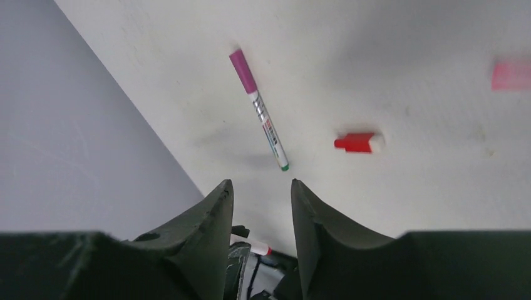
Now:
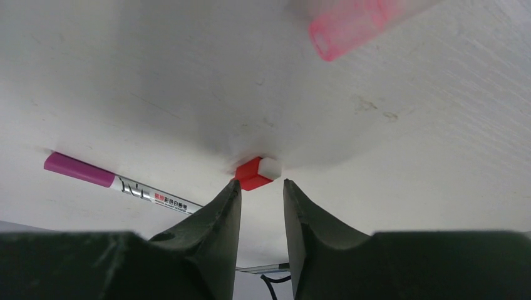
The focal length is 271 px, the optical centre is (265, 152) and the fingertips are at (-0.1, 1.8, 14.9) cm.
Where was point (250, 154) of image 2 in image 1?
[371, 127]
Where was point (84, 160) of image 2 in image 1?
[250, 65]
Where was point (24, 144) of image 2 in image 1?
[228, 34]
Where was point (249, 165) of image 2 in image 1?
[360, 136]
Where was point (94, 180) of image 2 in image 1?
[244, 83]
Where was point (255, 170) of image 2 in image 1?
[366, 139]
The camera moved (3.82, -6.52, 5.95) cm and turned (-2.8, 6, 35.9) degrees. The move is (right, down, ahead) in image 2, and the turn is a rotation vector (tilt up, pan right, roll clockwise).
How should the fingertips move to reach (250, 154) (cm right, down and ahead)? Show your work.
In image 1: (371, 127)
Lens distortion: small
With the camera's turn undone = (371, 127) rotated by (2.8, -6, -35.9) degrees = (305, 67)
Disparity in y = 67 - 154 = -87 px
Pixels from centre = 67 - 152 = -85 px
Depth = (focal length * move down - pixels from centre * move ahead) / disparity = (271 * (-6.52) - (-85) * 5.95) / (-87) = (-1766.92 - (-505.75)) / (-87) = -1261.17 / (-87) = 14.5 cm
Right of the camera = (x - centre x) * depth / focal length = (250 - 265) * 14.5 / 271 = -0.8 cm
Down from the camera = (y - centre y) * depth / focal length = (154 - 152) * 14.5 / 271 = 0.1 cm
From the fingertips = (right, down, depth) - fingertips = (-0.8, 0.1, 14.5) - (-0.1, 1.8, 14.9) = (-0.7, -1.7, -0.4) cm
Would the fingertips close on that exact spot? maybe
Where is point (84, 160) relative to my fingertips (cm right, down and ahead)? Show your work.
In image 1: (250, 65)
Lens distortion: small
With the camera's turn undone = (250, 65) rotated by (2.8, -6, -35.9) degrees = (168, 84)
Disparity in x = 168 - 84 = 84 px
Pixels from centre = 168 - 265 = -97 px
Depth = (focal length * move right - pixels from centre * move ahead) / disparity = (271 * 3.82 - (-97) * 5.95) / 84 = (1035.22 - (-577.15)) / 84 = 1612.37 / 84 = 19.2 cm
Right of the camera: about -13.0 cm
Down from the camera: about 0.6 cm
From the fingertips = (right, down, depth) - fingertips = (-13.0, 0.6, 19.2) - (-0.1, 1.8, 14.9) = (-12.9, -1.2, 4.3) cm
Would the fingertips close on that exact spot? no
